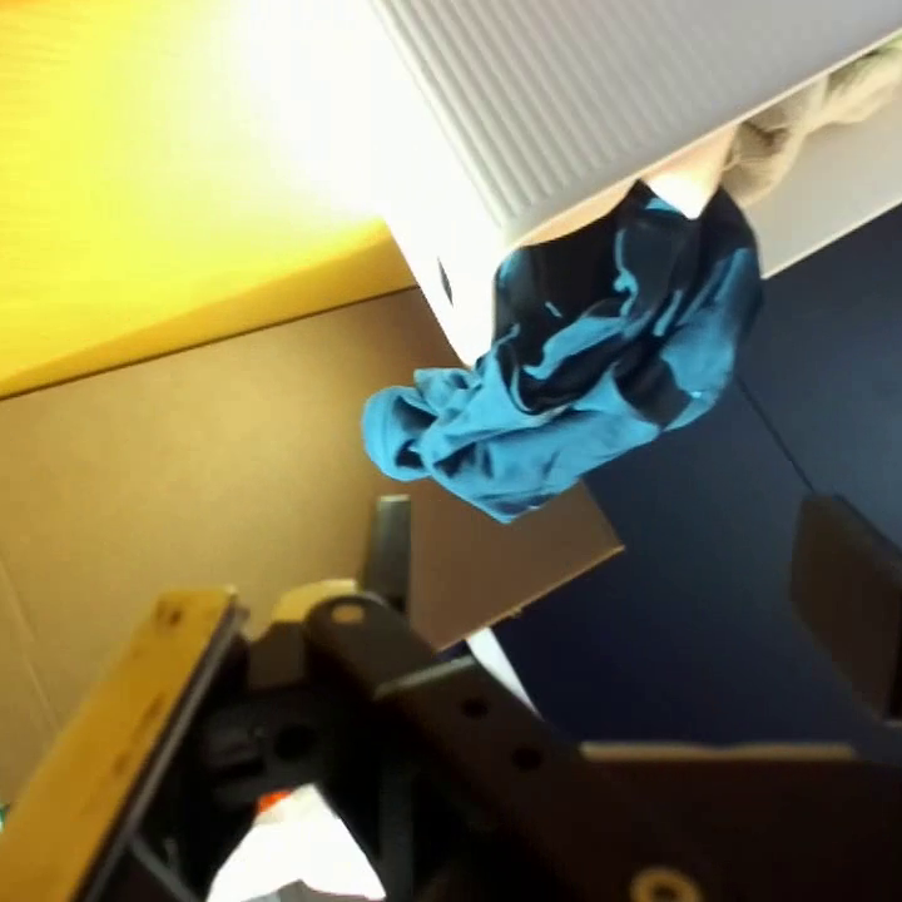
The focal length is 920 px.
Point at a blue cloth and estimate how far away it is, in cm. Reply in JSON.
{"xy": [627, 298], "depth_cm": 39.8}
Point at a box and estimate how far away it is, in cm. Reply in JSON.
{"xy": [176, 474], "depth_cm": 60.3}
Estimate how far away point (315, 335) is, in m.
0.688
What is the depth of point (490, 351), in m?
0.411
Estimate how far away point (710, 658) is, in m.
1.325
